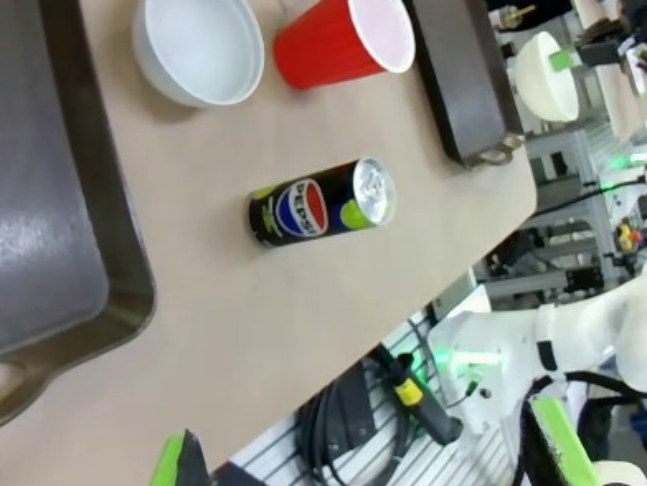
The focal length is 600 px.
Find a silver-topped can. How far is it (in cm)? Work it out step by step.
Position in the image: (342, 199)
Opposite edges: (314, 174), (329, 235)
Size in the image = √((329 - 314)² + (235 - 174)²) = 63 px
Actual size ≈ 4.8 cm
Depth = focal length · actual size / size in the image = 600 · 4.8 / 63 = 45.7 cm
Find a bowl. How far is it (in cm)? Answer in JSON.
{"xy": [195, 33], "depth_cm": 47.6}
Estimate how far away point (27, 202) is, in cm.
35.5
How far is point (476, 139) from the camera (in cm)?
86.6
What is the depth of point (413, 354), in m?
0.915
